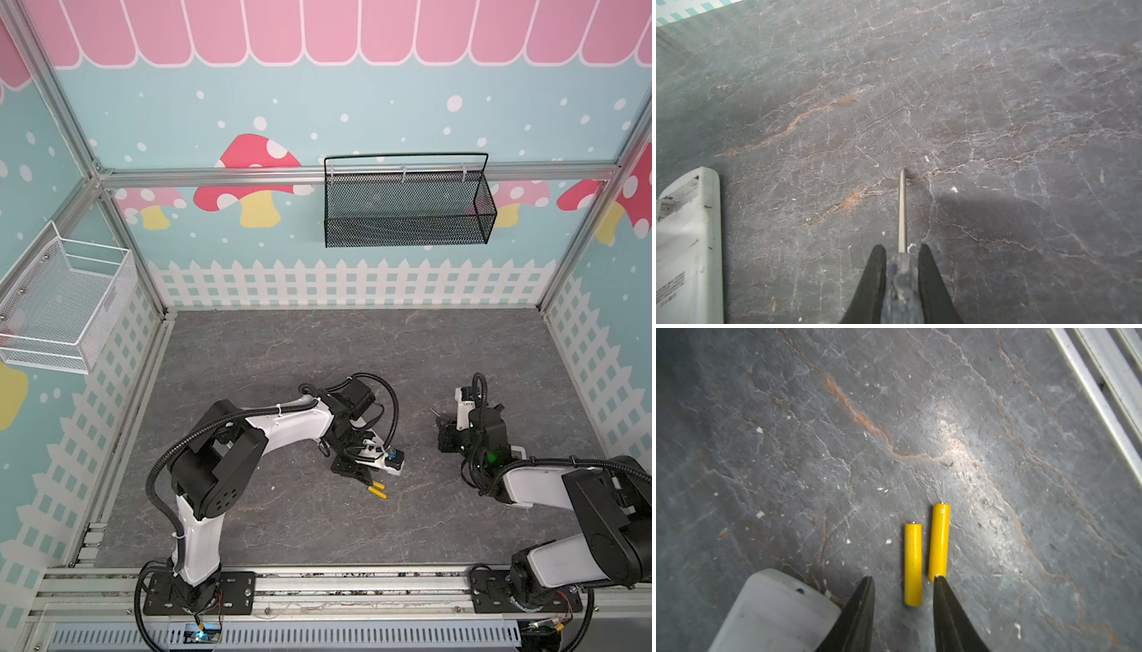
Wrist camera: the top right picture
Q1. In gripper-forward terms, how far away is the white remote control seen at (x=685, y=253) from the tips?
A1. 46 millimetres.

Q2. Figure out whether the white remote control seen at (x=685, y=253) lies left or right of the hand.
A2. Left.

